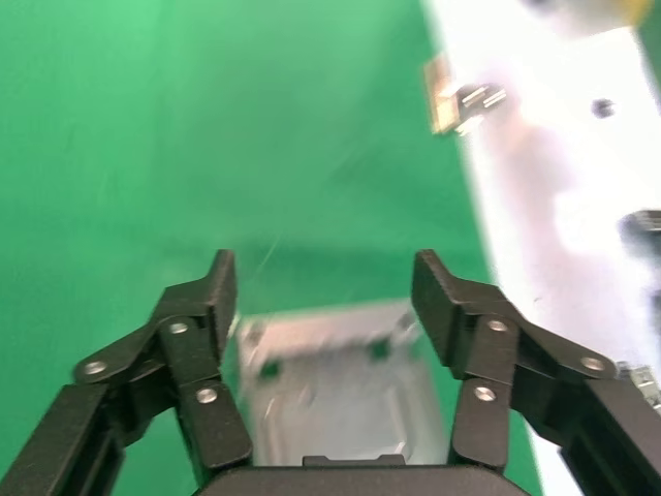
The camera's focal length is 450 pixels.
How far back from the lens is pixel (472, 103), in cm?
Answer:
Close to 41.8 centimeters.
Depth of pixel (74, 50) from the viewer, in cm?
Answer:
28.4 centimeters, roughly.
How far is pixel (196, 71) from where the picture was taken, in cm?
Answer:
The camera is 31.0 centimeters from pixel (196, 71).
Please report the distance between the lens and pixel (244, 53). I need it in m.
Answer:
The depth is 0.330 meters.
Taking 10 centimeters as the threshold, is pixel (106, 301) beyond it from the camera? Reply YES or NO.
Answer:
YES
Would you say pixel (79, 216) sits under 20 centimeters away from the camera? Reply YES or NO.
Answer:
NO
